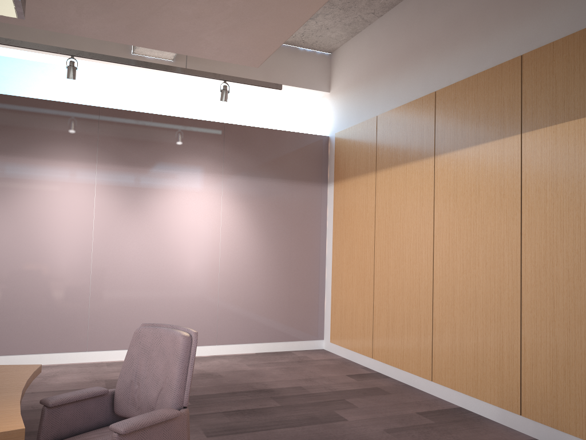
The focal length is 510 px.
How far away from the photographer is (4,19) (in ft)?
12.9

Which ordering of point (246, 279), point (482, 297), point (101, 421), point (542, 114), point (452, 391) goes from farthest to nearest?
point (246, 279)
point (452, 391)
point (482, 297)
point (542, 114)
point (101, 421)

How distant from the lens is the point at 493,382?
4.29 metres

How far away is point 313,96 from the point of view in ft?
24.9

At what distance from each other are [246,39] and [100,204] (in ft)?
9.85

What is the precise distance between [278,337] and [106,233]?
8.61 ft

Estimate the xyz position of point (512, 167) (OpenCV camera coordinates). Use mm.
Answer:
(1821, -435, 4212)

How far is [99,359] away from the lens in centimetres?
601

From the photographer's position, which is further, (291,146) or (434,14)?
(291,146)

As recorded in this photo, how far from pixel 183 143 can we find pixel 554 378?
4835 millimetres

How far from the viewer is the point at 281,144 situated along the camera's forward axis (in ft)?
23.1

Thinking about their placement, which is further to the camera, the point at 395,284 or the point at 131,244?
the point at 131,244

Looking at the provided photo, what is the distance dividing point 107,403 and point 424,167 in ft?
12.5

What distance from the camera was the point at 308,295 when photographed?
7.11m

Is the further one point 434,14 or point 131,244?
point 131,244

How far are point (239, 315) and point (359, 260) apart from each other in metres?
1.74

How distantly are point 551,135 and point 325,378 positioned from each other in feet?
10.8

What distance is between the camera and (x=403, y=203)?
220 inches

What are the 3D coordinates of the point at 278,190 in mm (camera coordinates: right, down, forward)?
(-193, -407, 7002)

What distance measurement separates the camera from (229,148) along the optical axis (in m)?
6.74

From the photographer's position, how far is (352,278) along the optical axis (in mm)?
6526

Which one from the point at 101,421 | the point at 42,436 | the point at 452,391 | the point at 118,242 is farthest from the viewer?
the point at 118,242

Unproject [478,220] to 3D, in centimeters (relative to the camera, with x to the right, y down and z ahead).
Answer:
(166, 0, 454)
